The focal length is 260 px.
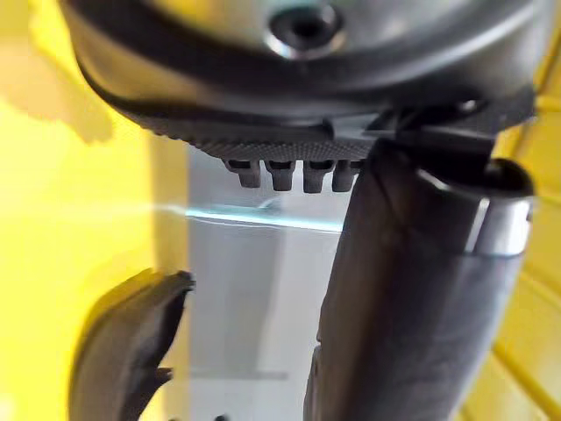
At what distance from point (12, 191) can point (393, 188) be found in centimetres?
18.0

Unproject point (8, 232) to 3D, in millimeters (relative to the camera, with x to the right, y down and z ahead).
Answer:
(-143, 3, 129)

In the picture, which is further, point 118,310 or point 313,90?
point 118,310

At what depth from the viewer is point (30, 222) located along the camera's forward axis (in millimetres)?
143

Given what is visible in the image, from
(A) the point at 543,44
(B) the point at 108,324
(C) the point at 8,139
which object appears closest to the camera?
(A) the point at 543,44

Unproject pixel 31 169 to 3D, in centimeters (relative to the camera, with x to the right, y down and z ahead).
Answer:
(-14.2, -3.1, 14.1)

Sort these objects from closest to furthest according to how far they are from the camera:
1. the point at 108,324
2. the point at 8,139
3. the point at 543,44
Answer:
the point at 543,44, the point at 8,139, the point at 108,324

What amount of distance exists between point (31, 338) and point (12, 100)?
0.419 ft

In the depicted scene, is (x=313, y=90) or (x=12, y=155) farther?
(x=12, y=155)

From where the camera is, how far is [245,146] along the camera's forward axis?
7.7 cm

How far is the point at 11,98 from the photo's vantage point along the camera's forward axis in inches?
4.81

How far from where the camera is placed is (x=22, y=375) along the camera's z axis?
139mm

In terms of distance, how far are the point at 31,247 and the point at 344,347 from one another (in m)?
0.180

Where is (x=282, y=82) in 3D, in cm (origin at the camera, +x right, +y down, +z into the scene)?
(-0.2, -2.7, 4.8)

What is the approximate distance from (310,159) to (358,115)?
3.1 cm

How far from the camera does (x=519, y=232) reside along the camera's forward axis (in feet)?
0.148

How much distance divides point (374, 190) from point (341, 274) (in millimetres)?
23

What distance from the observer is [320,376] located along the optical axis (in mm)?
76

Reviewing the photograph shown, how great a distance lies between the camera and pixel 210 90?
0.050 m

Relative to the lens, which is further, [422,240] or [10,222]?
[10,222]

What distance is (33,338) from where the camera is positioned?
0.488ft

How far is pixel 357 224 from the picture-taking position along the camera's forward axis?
62 mm

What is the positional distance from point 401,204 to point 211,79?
0.043 m
